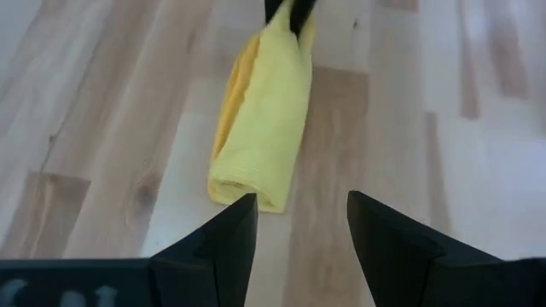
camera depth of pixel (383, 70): 229 mm
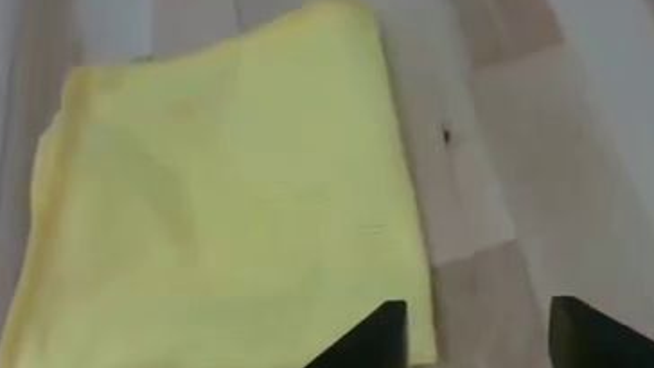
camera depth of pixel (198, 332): 208 mm
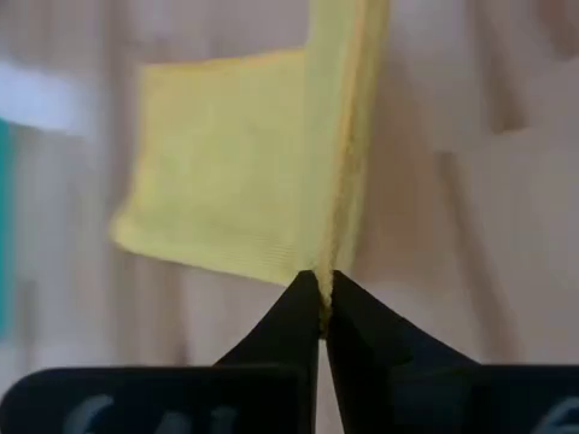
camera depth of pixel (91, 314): 297 mm
